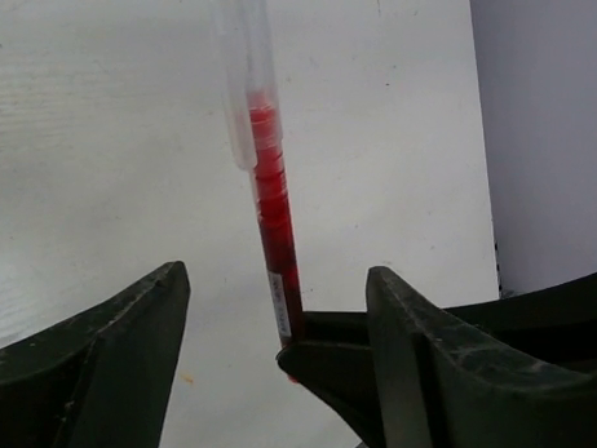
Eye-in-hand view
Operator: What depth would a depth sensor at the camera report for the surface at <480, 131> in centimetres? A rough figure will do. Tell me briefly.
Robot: Roughly 61 cm.
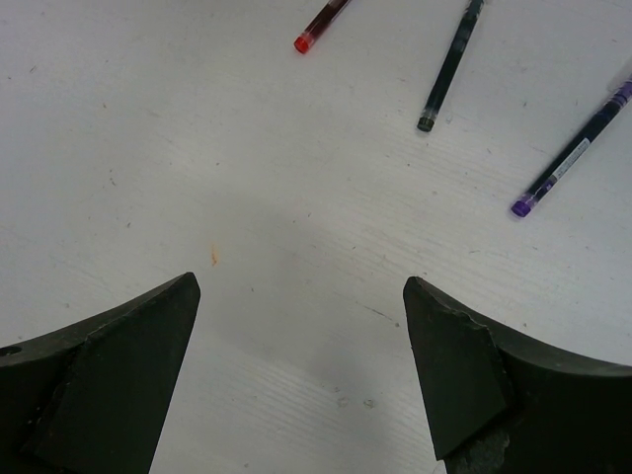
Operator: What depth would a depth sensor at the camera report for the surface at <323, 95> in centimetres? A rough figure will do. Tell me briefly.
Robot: Roughly 25 cm.
